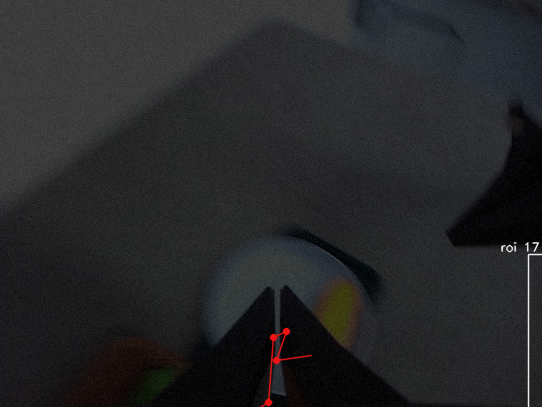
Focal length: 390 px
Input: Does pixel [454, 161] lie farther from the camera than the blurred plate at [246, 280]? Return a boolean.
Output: true
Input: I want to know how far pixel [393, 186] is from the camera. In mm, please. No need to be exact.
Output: 676 mm
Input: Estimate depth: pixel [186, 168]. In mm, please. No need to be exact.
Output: 685 mm
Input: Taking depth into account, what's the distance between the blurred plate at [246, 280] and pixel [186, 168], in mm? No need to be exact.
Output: 248 mm
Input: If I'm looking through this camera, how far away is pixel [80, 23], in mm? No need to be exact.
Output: 597 mm
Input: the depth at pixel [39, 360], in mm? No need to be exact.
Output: 469 mm
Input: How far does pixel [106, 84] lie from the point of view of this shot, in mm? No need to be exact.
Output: 697 mm
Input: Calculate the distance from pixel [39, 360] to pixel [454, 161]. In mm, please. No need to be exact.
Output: 719 mm
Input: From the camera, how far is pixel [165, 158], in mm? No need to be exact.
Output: 696 mm
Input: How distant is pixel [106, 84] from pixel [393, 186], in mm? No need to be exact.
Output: 539 mm
